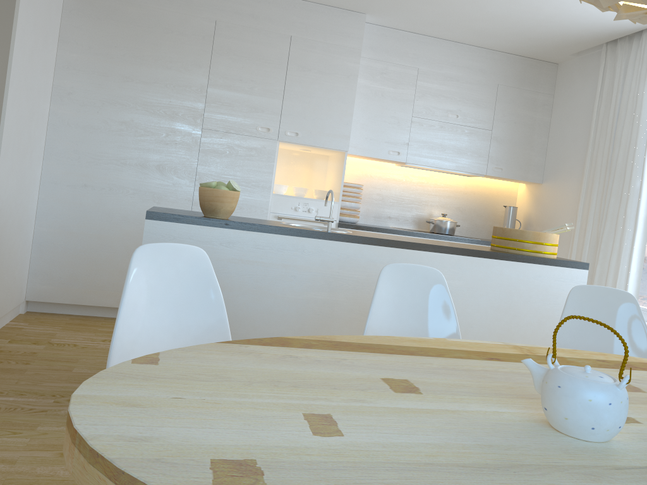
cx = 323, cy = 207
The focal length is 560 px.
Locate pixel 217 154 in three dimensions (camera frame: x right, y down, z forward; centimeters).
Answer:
(-84, -42, 440)

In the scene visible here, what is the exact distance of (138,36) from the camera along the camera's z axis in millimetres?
4230

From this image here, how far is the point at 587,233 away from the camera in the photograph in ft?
14.8

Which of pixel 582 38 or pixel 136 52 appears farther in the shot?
pixel 582 38

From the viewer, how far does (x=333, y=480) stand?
73 centimetres

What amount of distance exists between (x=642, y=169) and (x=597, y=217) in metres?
0.52

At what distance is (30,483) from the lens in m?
1.92

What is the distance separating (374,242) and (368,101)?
233 centimetres

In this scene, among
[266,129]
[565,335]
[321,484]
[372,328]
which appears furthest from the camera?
[266,129]

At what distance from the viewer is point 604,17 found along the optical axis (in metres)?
4.09

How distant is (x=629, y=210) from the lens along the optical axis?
4125 mm

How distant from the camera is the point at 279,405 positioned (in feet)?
3.18

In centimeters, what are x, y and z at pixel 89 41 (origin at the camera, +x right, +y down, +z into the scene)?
(-174, -123, 415)

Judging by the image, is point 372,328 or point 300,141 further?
point 300,141

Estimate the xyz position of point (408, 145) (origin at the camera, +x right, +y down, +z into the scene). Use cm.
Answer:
(76, -55, 499)

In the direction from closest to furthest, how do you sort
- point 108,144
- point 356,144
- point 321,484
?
point 321,484 < point 108,144 < point 356,144

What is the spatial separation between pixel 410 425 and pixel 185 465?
0.41 meters

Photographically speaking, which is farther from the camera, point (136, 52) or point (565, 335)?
point (136, 52)

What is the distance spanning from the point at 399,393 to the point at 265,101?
11.9ft

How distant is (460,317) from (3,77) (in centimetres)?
405

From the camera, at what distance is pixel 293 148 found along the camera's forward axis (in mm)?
4966

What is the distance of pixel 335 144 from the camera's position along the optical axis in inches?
182

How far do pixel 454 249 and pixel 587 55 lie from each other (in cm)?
301
